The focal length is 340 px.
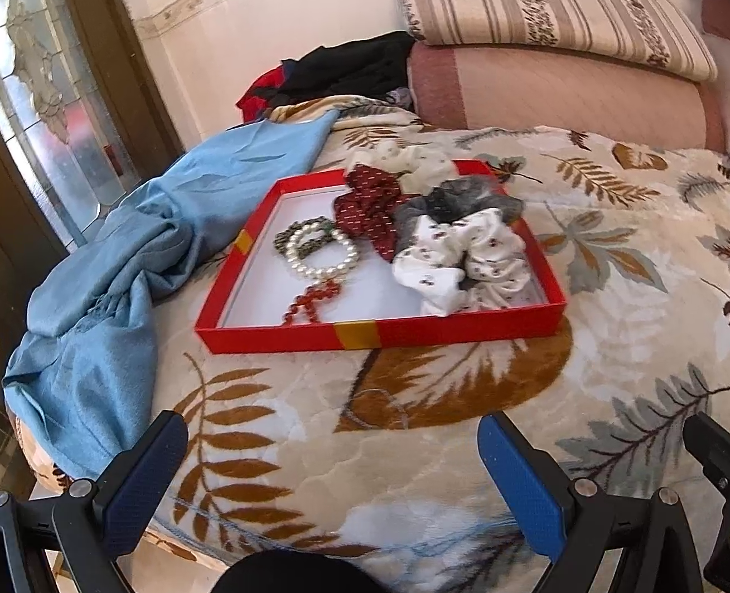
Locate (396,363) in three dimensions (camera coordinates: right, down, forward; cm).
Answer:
(2.0, 4.3, 21.9)

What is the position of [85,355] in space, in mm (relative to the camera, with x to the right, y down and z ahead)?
(-257, 52, 236)

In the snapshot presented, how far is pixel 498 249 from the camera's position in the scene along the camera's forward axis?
20.4 cm

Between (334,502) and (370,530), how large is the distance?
2.5cm

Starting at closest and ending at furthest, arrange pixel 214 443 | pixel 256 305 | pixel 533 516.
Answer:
1. pixel 533 516
2. pixel 214 443
3. pixel 256 305

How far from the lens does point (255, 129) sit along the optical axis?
66.3cm

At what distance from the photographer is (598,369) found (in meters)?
0.19

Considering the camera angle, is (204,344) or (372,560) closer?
(372,560)

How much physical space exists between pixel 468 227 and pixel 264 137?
590mm

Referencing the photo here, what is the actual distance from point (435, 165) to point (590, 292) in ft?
0.62

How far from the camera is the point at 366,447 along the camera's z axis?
180 millimetres

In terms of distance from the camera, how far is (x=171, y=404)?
0.22 metres

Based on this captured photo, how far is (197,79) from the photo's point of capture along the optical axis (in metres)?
0.94

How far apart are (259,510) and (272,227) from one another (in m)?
0.30

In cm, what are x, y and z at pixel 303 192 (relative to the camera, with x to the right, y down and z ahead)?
(-7.8, -13.6, 42.5)

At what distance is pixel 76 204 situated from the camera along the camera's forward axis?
2.287ft

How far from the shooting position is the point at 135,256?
0.28 metres

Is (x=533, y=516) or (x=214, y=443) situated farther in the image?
(x=214, y=443)

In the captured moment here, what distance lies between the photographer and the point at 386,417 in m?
0.19

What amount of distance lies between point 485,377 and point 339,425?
9.4cm

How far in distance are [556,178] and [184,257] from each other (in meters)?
0.47

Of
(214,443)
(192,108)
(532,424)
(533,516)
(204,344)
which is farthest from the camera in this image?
(192,108)
